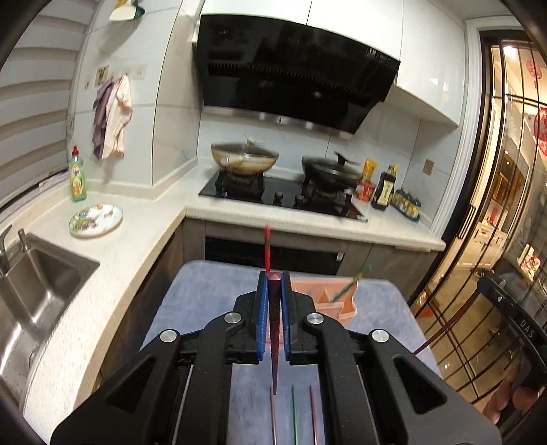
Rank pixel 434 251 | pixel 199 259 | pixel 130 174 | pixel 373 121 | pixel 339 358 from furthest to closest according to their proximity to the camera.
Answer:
pixel 373 121, pixel 434 251, pixel 199 259, pixel 130 174, pixel 339 358

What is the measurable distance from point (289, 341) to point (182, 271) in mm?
547

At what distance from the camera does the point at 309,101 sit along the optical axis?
0.974 m

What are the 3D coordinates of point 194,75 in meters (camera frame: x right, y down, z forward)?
(-0.388, -0.709, 0.780)

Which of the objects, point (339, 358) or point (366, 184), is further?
point (366, 184)

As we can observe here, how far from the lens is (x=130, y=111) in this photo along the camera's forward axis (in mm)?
541

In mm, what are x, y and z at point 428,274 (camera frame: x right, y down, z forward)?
(960, 324, 1018)

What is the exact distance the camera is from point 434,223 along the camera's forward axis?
0.991m

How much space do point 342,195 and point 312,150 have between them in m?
0.363

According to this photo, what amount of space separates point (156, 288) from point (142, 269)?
6.10 inches

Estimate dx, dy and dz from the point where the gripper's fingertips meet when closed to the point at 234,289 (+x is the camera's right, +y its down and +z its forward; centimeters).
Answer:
(-10.3, 13.8, 38.6)

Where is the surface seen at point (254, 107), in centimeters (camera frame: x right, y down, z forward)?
(-10.7, -62.0, 102.4)

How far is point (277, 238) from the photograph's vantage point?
81.9cm

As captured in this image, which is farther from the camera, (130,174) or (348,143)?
(348,143)

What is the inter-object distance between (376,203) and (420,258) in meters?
0.410

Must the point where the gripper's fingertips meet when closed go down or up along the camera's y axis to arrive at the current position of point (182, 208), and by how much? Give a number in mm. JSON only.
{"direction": "up", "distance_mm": 82}

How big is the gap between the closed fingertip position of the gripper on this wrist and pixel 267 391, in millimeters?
317

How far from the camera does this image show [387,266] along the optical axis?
938 mm

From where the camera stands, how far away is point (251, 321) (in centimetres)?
7.3

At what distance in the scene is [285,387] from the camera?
0.993ft

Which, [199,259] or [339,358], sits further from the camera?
[199,259]

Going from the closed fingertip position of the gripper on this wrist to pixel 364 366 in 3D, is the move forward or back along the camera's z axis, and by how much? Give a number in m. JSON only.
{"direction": "back", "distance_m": 0.075}

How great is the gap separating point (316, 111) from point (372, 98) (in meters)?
0.318

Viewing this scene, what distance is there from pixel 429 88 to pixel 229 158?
1.063 metres

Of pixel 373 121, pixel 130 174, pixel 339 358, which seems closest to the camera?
pixel 339 358

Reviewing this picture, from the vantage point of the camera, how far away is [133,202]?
26.19 inches

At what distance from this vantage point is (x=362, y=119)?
100.8 centimetres
